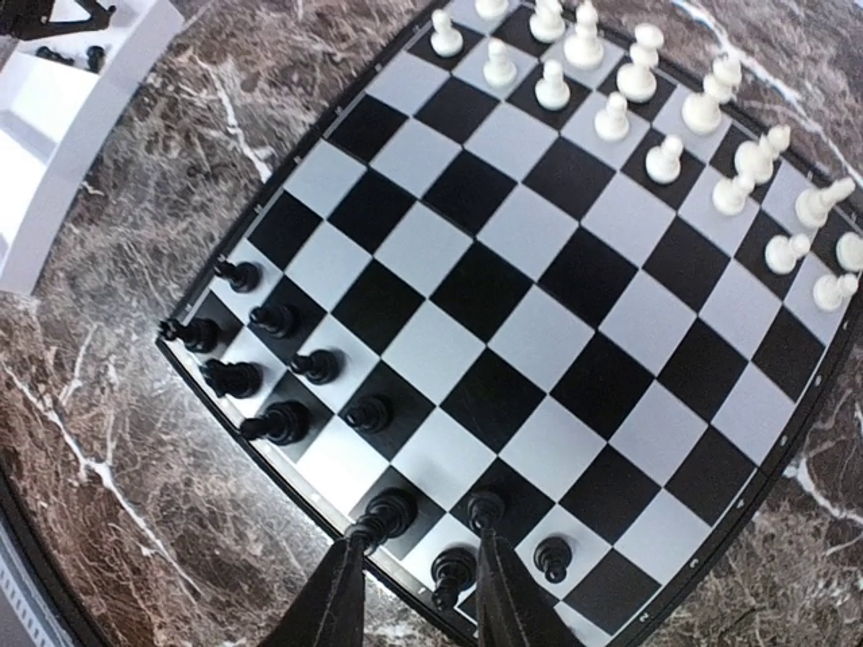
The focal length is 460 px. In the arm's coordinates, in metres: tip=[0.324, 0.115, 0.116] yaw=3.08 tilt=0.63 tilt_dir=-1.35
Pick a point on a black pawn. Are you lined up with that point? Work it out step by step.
Black pawn: at (553, 556)
Spot straight below the gripper: (463, 485)
Offset right in the image ~ 0.037 m
Offset up in the image ~ -0.028 m
Image right, in the arm's axes = (cos(yaw), sin(yaw)) = (cos(3.08), sin(3.08)) = (-0.998, 0.062)
Image up, in the arm's axes = (-sin(yaw), cos(yaw)) = (-0.062, -0.998)
Move = offset right * image right + offset up * image up = 0.037 * (-0.998, 0.062) + (-0.028) * (-0.062, -0.998) = (-0.035, 0.030) m
Goal = tip + move = (0.324, 0.115) + (-0.035, 0.030) = (0.289, 0.145) m
Distance to move = sqrt((-0.035)**2 + 0.030**2) = 0.046 m
Lined up (within 0.02 m)? 0.046 >= 0.02, so no
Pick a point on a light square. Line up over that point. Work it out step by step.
Light square: at (433, 351)
Spot straight below the gripper: (463, 485)
Offset right in the image ~ -0.012 m
Offset up in the image ~ 0.055 m
Image right, in the arm's axes = (cos(yaw), sin(yaw)) = (cos(3.08), sin(3.08)) = (-0.998, 0.062)
Image up, in the arm's axes = (-sin(yaw), cos(yaw)) = (-0.062, -0.998)
Move = offset right * image right + offset up * image up = -0.012 * (-0.998, 0.062) + 0.055 * (-0.062, -0.998) = (0.009, -0.056) m
Goal = tip + move = (0.324, 0.115) + (0.009, -0.056) = (0.333, 0.059) m
Distance to move = sqrt(0.009**2 + (-0.056)**2) = 0.057 m
Lined up already (within 0.02 m)? 0.057 >= 0.02, so no
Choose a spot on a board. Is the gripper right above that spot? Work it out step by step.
Board: at (583, 343)
Spot straight below the gripper: (463, 485)
Offset right in the image ~ 0.049 m
Offset up in the image ~ 0.057 m
Image right, in the arm's axes = (cos(yaw), sin(yaw)) = (cos(3.08), sin(3.08)) = (-0.998, 0.062)
Image up, in the arm's axes = (-sin(yaw), cos(yaw)) = (-0.062, -0.998)
Move = offset right * image right + offset up * image up = 0.049 * (-0.998, 0.062) + 0.057 * (-0.062, -0.998) = (-0.052, -0.054) m
Goal = tip + move = (0.324, 0.115) + (-0.052, -0.054) = (0.272, 0.061) m
Distance to move = sqrt((-0.052)**2 + (-0.054)**2) = 0.075 m
Lined up (within 0.02 m)? 0.075 >= 0.02, so no
